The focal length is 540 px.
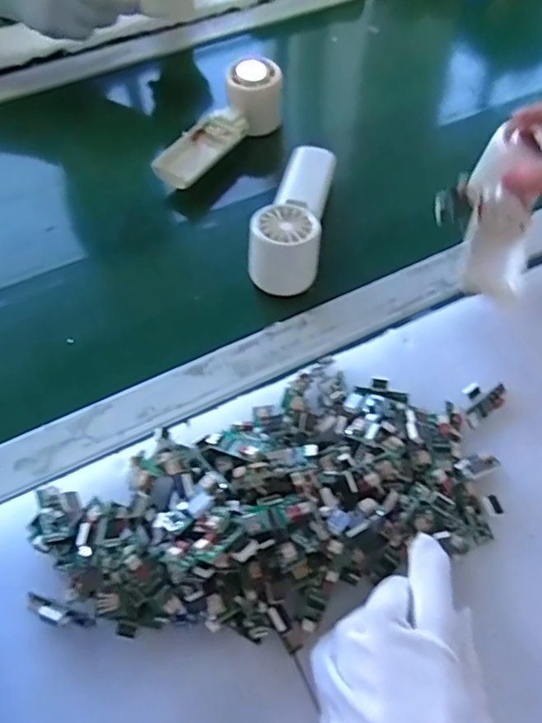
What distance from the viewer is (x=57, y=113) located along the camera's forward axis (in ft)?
2.73

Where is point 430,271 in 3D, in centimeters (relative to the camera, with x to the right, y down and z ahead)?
(13.9, -7.9, 47.6)

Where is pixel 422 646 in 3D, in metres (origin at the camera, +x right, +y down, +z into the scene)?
(0.068, 0.127, 0.243)

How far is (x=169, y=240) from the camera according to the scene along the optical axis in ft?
3.36

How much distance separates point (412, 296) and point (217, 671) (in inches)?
12.41

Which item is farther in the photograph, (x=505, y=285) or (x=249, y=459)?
(x=505, y=285)

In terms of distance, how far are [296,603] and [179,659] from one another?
7.2 cm

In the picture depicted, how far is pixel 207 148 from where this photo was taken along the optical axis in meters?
0.53

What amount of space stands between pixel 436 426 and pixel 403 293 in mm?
148

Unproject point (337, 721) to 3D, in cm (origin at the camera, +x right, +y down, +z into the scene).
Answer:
(3.1, 16.6, 25.1)

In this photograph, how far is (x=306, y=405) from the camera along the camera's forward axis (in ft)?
1.17

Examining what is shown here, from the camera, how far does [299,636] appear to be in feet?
0.99

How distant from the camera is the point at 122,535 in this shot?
1.027ft

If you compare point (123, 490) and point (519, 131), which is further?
point (519, 131)

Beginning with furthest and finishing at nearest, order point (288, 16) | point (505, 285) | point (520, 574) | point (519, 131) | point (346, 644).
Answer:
point (288, 16) → point (519, 131) → point (505, 285) → point (520, 574) → point (346, 644)

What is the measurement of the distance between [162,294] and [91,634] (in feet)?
2.74

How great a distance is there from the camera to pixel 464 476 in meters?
0.34

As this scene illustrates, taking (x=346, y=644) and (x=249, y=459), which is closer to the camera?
(x=346, y=644)

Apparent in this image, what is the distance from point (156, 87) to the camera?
71.7cm

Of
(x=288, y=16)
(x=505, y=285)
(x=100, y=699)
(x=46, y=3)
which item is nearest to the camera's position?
(x=100, y=699)

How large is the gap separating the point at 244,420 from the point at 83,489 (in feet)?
0.35

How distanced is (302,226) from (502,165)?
0.16 metres

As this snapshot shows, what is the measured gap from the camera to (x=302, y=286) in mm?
459
